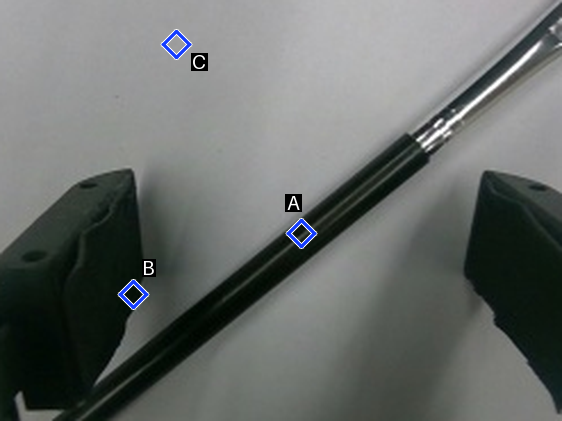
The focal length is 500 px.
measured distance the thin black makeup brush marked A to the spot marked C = 47 millimeters
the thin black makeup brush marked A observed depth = 102 millimeters
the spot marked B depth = 93 millimeters
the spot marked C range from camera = 103 millimeters
